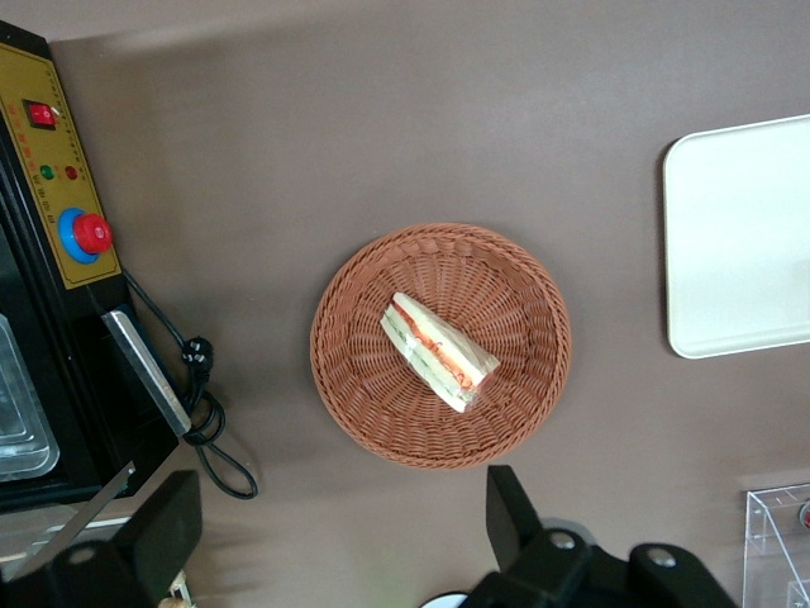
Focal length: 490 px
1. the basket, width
294 mm.
